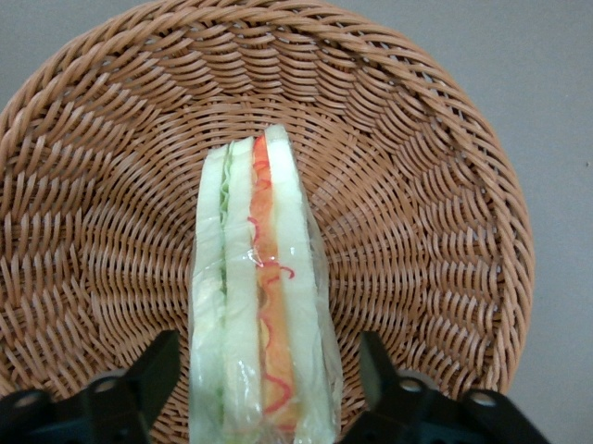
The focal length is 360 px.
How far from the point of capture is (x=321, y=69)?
18.2 centimetres

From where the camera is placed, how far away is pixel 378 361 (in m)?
0.125

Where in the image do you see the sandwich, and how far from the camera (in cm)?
(261, 296), 13.3 cm

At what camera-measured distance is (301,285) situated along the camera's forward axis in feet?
0.447

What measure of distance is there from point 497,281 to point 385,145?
0.094 m

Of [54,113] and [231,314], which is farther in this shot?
[54,113]

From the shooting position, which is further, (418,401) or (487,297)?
(487,297)

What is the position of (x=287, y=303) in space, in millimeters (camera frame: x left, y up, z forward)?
(4, -28, 133)

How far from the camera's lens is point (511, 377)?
0.601 feet

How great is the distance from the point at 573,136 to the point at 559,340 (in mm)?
136

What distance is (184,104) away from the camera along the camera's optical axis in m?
0.209

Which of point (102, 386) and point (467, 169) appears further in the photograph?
point (467, 169)

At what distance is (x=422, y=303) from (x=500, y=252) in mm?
63

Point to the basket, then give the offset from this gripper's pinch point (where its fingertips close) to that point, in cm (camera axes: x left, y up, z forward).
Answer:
(417, 185), offset (-8.1, 7.7, 4.6)

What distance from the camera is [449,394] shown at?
200 mm

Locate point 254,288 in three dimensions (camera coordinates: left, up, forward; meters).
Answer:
(0.017, -0.023, 0.135)

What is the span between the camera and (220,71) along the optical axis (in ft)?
0.636

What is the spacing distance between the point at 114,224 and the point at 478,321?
218 mm

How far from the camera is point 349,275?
0.722 ft
